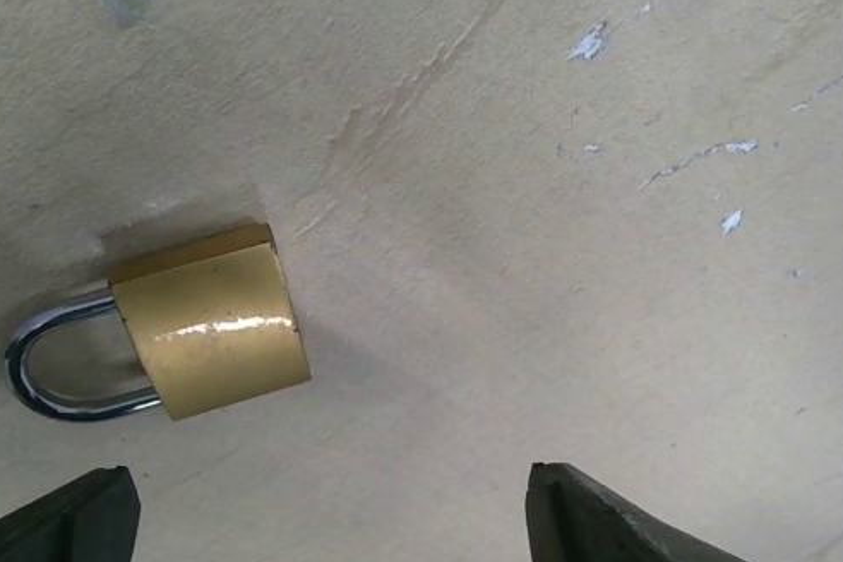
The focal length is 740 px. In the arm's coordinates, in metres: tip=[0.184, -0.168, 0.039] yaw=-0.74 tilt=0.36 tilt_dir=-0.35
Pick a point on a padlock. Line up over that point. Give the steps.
Padlock: at (197, 295)
Where the gripper would land: (292, 375)
Offset right in the image ≈ -0.018 m
Offset up in the image ≈ 0.036 m
Image right, in the arm's axes = (cos(yaw), sin(yaw)) = (cos(-0.74), sin(-0.74)) = (0.738, -0.674)
Image up, in the arm's axes = (-sin(yaw), cos(yaw)) = (0.674, 0.738)
Move = offset right * image right + offset up * image up = -0.018 * (0.738, -0.674) + 0.036 * (0.674, 0.738) = (0.011, 0.039) m
Target = tip + move = (0.184, -0.168) + (0.011, 0.039) = (0.195, -0.129) m
Distance to move = sqrt(0.011^2 + 0.039^2) = 0.041 m
Lined up to begin with (within 0.02 m)? 0.041 >= 0.02, so no
